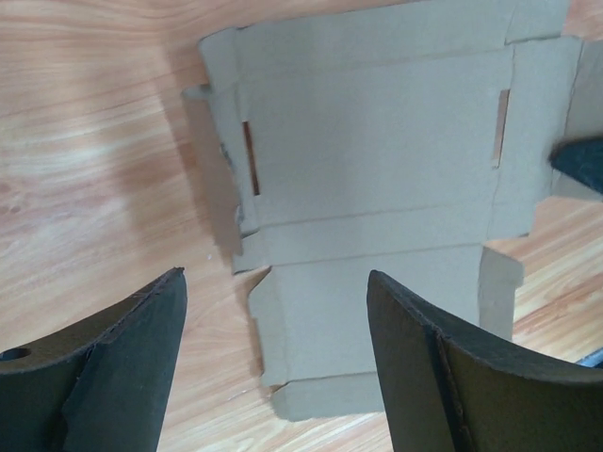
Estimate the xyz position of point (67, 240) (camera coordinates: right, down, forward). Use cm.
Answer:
(-11.8, 0.7, 19.9)

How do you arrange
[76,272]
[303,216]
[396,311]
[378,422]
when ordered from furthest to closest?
[378,422] → [303,216] → [76,272] → [396,311]

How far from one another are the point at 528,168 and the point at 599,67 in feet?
0.179

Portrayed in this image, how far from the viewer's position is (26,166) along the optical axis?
0.610 ft

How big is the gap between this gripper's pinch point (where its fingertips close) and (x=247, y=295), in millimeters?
95

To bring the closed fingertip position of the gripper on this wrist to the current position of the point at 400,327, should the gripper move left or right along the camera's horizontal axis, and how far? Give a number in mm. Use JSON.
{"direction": "right", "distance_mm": 36}

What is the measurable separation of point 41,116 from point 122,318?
14.1cm

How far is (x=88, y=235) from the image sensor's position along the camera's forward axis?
0.202 metres

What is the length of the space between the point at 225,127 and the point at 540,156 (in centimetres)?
16.7

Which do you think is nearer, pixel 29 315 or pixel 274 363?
pixel 29 315

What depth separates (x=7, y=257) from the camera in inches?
7.51

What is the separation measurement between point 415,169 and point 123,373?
188 mm

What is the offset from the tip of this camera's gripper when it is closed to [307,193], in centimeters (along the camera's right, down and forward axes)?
(1.3, -3.7, 8.3)

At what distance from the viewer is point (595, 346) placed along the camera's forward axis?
0.360m

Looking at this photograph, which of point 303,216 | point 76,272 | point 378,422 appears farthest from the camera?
point 378,422

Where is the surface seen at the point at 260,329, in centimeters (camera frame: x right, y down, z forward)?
(-2.5, 6.3, 24.7)

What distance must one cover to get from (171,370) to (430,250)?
7.01 inches

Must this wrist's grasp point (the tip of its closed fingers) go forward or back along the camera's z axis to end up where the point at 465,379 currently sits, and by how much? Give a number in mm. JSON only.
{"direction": "back", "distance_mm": 76}

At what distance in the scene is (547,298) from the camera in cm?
32.6

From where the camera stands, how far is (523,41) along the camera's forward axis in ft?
0.653

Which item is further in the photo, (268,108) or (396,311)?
(268,108)

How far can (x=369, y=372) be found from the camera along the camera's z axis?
0.922 ft

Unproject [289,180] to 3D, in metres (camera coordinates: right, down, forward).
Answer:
(-0.007, -0.025, 0.227)

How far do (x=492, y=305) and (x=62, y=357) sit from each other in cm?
27.4

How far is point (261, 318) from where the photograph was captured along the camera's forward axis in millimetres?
245

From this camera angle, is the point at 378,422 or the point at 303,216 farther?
the point at 378,422

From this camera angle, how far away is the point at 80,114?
7.45 inches
